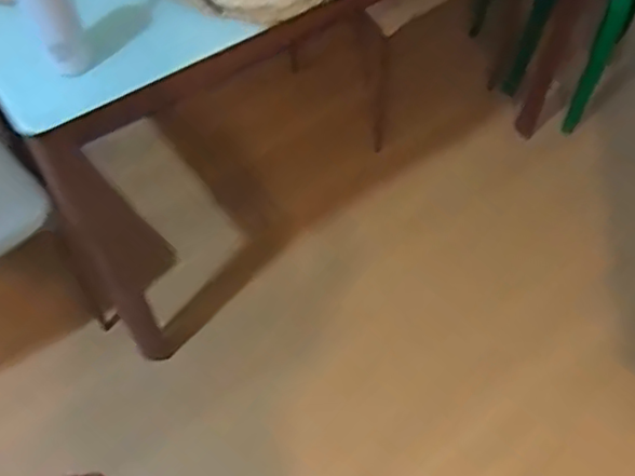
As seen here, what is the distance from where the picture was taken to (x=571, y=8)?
59.82 inches

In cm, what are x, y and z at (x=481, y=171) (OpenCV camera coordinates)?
(41.1, -16.9, 165.7)

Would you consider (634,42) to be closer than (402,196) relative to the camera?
No

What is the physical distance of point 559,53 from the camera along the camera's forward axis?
1605 mm

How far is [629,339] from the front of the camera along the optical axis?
1388 mm

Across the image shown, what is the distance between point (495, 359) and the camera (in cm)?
129.6

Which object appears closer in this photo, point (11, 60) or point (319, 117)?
point (11, 60)

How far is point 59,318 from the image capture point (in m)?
1.502

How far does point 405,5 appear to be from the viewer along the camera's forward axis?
1.296 m

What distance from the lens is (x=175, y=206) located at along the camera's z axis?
1.527 meters

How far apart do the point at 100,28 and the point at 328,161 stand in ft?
2.652

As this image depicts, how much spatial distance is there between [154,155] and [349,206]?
1.572 feet

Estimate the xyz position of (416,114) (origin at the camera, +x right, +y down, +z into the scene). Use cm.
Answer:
(25.7, -32.0, 171.2)

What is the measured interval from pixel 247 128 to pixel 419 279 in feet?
1.808

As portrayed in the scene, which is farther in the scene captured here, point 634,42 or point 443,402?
point 634,42

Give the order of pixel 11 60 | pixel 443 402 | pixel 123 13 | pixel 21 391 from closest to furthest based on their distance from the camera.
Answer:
pixel 11 60 < pixel 123 13 < pixel 443 402 < pixel 21 391

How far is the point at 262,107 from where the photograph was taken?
161.3 cm

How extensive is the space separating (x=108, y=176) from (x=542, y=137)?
1091 mm

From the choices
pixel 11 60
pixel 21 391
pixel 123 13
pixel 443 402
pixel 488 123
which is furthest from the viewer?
pixel 488 123

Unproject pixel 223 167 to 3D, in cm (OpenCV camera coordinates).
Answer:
(-22.6, -16.8, 156.5)

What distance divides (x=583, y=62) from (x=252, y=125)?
32.29 inches

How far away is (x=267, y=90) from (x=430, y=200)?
0.487 metres

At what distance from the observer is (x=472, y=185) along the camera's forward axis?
1.628 meters
